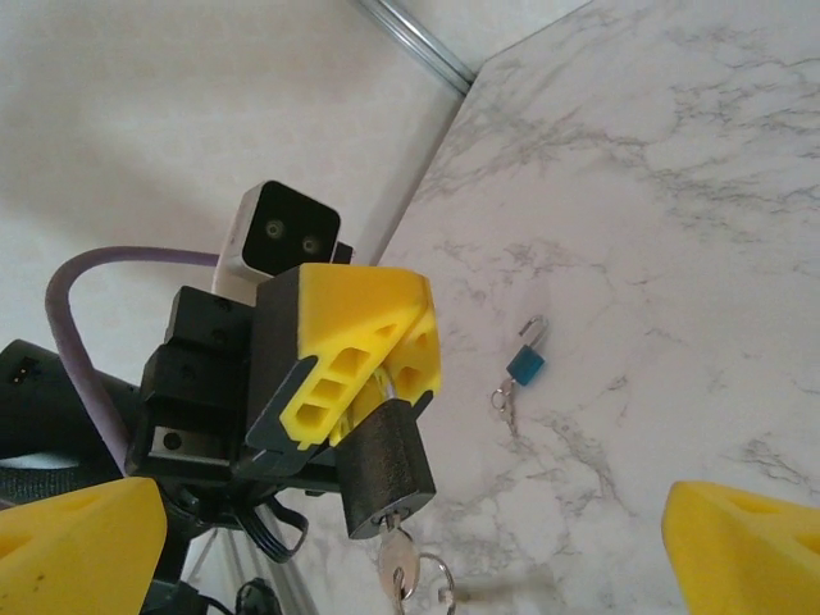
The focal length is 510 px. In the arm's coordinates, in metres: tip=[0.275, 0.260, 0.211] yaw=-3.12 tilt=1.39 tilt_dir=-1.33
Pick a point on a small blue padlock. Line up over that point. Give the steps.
Small blue padlock: pixel (525, 365)
Spot straight below the gripper: below the picture
Error right in the picture ≈ -0.087 m
Error up in the picture ≈ 0.206 m
Picture right, in the arm's axes = (cos(yaw), sin(yaw)) = (cos(-3.12), sin(-3.12)) = (-1.000, -0.022)
Picture up, in the arm's axes = (-sin(yaw), cos(yaw)) = (0.022, -1.000)
Move = error right · picture right + error up · picture up = -0.087 · (-1.000, -0.022) + 0.206 · (0.022, -1.000) = (0.092, -0.204) m
Goal = tip + move = (0.275, 0.260) + (0.092, -0.204) = (0.367, 0.056) m
Length of the move = √(0.092² + (-0.204)²) = 0.224 m
Already lined up (within 0.02 m)? 0.224 ≥ 0.02, so no
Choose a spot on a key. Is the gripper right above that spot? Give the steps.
Key: pixel (396, 559)
Spot straight below the gripper: below the picture
Error right in the picture ≈ -0.036 m
Error up in the picture ≈ 0.009 m
Picture right, in the arm's axes = (cos(yaw), sin(yaw)) = (cos(-3.12), sin(-3.12)) = (-1.000, -0.022)
Picture up, in the arm's axes = (-sin(yaw), cos(yaw)) = (0.022, -1.000)
Move = error right · picture right + error up · picture up = -0.036 · (-1.000, -0.022) + 0.009 · (0.022, -1.000) = (0.036, -0.008) m
Goal = tip + move = (0.275, 0.260) + (0.036, -0.008) = (0.311, 0.252) m
Length of the move = √(0.036² + (-0.008)²) = 0.037 m
Lined up (within 0.02 m)? 0.037 ≥ 0.02, so no
